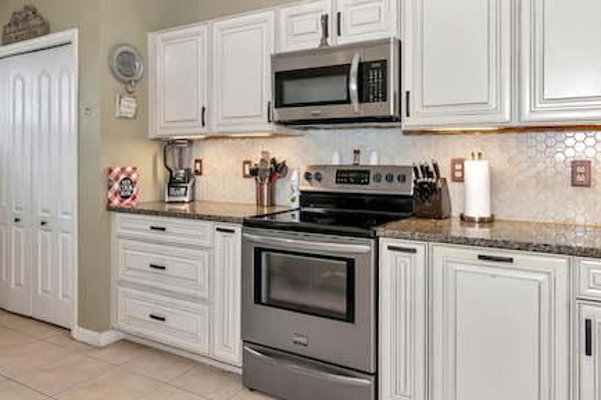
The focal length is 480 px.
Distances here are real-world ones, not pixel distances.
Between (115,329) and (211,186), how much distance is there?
1.19 meters

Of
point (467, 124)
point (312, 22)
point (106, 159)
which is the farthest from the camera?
point (106, 159)

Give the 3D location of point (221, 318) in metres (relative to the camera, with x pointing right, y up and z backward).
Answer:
(-0.46, -0.69, -2.85)

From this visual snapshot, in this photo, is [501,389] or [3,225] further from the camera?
[3,225]

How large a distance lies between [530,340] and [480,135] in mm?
1120

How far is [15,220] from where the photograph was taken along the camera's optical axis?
12.9ft

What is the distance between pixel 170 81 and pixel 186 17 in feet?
2.30

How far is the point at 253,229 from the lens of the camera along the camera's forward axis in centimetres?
262

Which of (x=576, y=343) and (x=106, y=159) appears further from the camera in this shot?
(x=106, y=159)

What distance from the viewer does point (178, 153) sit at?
12.2 feet

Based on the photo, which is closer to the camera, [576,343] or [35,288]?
[576,343]

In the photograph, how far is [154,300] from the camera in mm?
3163

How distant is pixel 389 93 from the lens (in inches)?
96.3

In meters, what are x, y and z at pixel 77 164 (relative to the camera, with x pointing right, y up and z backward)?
(-1.58, 0.26, -3.38)

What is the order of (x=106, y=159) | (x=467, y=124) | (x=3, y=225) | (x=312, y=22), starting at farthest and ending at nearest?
(x=3, y=225)
(x=106, y=159)
(x=312, y=22)
(x=467, y=124)

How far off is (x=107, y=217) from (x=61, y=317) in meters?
0.94

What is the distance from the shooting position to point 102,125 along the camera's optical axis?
10.6 feet

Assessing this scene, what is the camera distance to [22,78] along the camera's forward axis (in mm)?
3777

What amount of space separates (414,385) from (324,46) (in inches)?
71.2

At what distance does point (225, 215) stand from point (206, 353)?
845 mm

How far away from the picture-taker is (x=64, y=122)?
3478mm

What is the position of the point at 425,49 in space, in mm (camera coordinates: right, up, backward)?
(643, 776, -2381)

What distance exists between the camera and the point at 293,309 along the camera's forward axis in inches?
98.6
